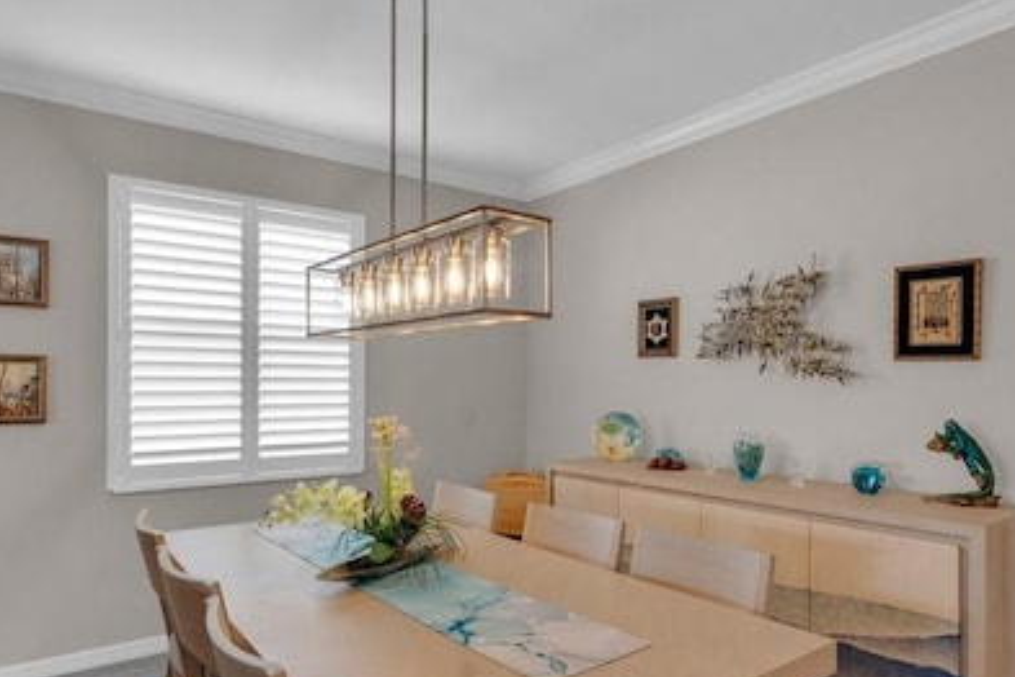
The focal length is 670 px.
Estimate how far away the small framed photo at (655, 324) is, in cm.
377.1
